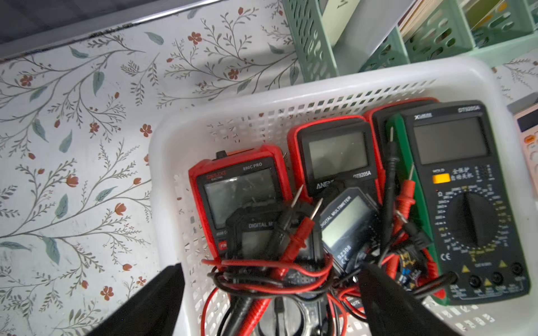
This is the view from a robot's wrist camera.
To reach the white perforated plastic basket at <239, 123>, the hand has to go left.
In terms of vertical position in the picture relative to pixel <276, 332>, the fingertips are further up.
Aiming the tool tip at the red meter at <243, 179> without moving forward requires 2.0 cm left and 1.0 cm up.
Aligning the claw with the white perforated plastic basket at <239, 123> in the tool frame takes 2.9 cm left and 4.0 cm up.
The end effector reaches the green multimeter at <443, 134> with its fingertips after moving 16.8 cm right, 3.3 cm up and 11.2 cm forward.
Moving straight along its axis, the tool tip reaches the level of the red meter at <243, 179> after 7.2 cm.
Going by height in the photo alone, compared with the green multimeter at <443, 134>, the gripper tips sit lower.
